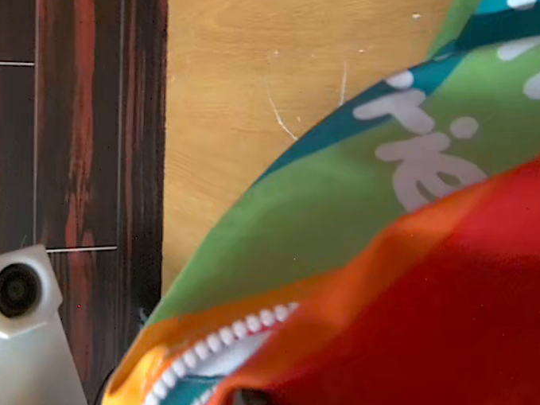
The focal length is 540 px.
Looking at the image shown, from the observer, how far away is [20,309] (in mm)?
216

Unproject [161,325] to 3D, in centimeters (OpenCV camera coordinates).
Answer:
(-3.1, 3.2, 15.4)

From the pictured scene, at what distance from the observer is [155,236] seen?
732 millimetres

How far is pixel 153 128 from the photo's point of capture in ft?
2.309

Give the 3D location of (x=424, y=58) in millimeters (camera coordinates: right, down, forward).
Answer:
(73, -70, 296)

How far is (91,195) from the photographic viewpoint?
0.677 metres

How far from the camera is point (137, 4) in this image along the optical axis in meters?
0.663

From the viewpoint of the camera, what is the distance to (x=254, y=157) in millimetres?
448

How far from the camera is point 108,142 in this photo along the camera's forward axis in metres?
0.676

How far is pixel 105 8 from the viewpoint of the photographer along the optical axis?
2.107ft

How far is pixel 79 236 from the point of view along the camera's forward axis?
2.226ft
